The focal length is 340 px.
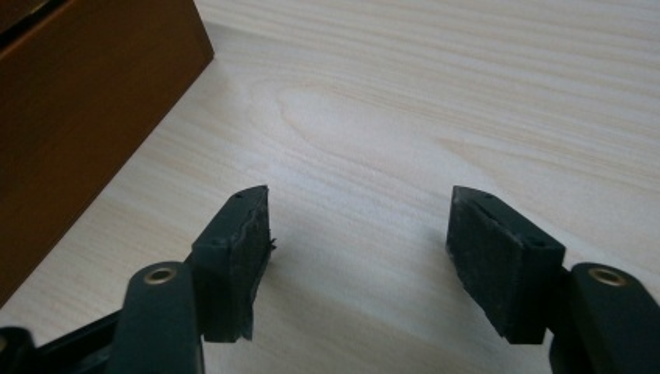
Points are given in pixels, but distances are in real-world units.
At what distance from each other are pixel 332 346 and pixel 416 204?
5.2 centimetres

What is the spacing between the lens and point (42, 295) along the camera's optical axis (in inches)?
4.22

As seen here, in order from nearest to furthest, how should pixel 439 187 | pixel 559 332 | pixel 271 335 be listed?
pixel 559 332 → pixel 271 335 → pixel 439 187

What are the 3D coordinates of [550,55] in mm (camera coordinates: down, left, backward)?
(-57, -96, -146)

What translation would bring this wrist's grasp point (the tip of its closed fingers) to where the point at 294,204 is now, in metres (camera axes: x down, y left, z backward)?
(0.000, 0.021, -0.006)

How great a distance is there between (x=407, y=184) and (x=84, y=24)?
0.371 ft

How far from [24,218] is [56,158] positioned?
0.021 metres

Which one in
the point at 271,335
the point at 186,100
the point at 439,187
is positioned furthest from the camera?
the point at 186,100

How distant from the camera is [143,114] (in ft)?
0.431

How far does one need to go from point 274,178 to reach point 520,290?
0.085m

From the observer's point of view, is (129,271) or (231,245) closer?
(231,245)

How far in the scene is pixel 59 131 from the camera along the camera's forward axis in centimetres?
10.5

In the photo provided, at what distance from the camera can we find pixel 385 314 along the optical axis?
9.9 centimetres

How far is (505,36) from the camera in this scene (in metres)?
0.153

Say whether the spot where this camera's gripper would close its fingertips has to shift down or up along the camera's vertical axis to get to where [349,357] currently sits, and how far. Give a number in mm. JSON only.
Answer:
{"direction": "down", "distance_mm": 41}

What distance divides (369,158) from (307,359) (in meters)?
0.070

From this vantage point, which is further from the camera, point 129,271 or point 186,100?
point 186,100

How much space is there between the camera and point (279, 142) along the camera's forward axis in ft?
0.433

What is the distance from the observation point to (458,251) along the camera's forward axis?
0.294ft

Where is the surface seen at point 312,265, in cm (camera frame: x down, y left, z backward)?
(2.5, 0.6, -10.7)

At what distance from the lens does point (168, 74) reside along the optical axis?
13.6 centimetres

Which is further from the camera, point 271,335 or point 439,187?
point 439,187

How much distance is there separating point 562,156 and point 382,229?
7.1 centimetres

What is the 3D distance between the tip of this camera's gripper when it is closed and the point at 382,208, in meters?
0.010

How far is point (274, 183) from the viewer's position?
0.123 m

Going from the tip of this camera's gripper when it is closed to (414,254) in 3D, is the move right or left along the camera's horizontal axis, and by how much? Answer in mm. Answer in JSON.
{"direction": "right", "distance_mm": 18}

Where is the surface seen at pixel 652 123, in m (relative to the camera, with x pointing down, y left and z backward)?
(-0.023, -0.120, -0.125)
